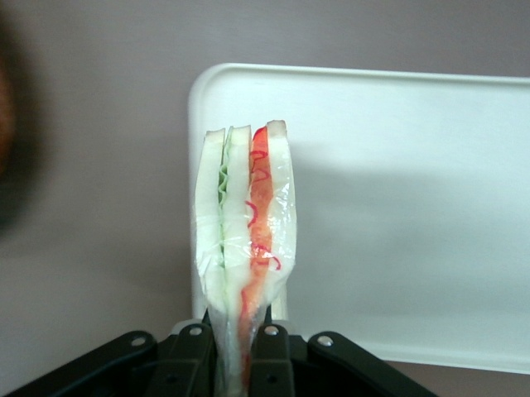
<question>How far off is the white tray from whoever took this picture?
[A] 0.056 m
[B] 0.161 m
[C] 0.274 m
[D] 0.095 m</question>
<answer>C</answer>
